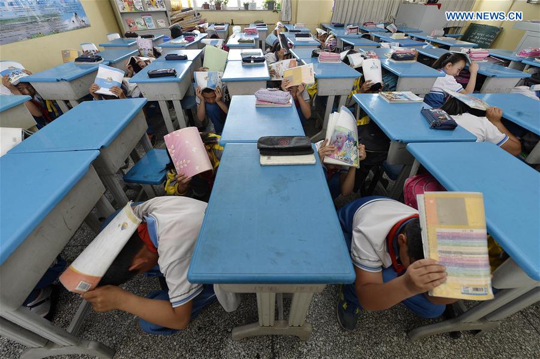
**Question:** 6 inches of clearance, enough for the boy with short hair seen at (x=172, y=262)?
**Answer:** No

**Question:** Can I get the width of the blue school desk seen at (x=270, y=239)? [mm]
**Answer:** 451 millimetres

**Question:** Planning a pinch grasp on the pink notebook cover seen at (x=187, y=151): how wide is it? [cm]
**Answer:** 14.9 centimetres

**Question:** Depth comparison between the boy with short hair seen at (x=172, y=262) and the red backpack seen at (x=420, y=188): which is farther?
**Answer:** The red backpack

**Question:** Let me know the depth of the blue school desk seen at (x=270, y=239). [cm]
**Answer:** 74.1 centimetres

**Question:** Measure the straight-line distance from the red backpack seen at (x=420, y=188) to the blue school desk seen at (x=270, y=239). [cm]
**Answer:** 68.9 centimetres

